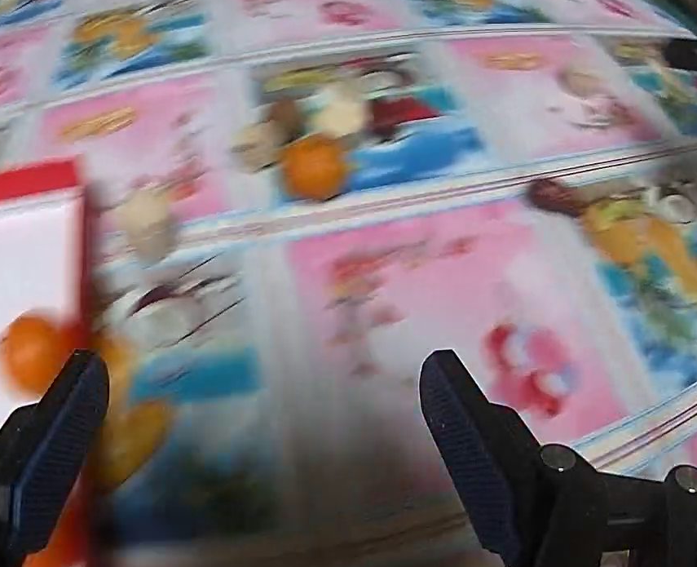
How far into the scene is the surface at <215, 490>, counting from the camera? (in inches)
6.6 inches
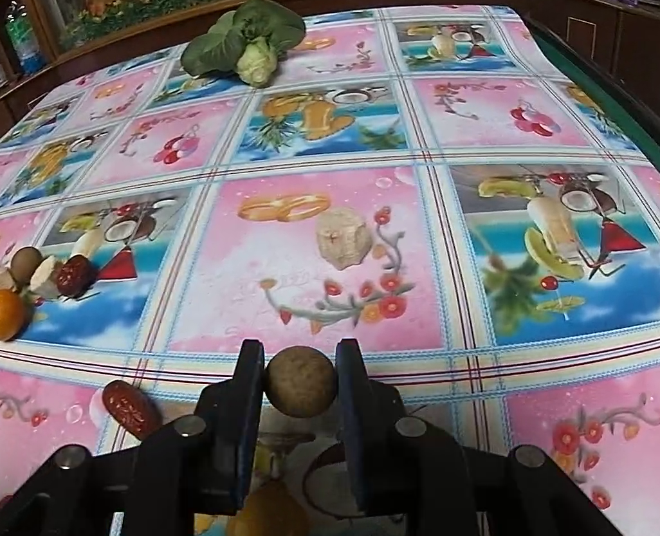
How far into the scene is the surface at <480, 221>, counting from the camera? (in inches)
7.9 inches
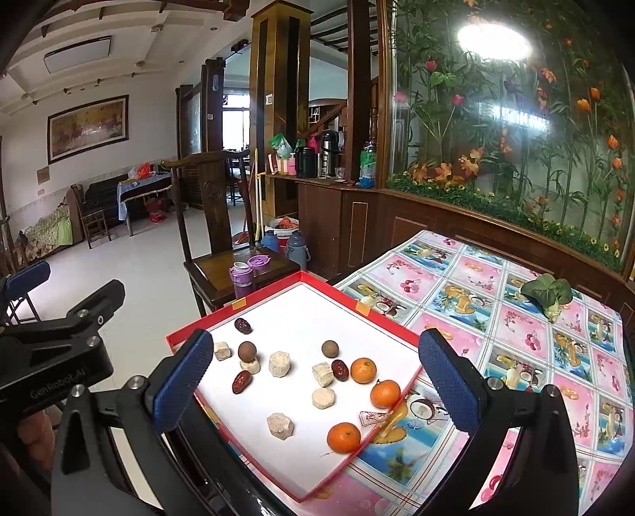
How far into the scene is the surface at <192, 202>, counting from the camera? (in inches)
151.4 inches
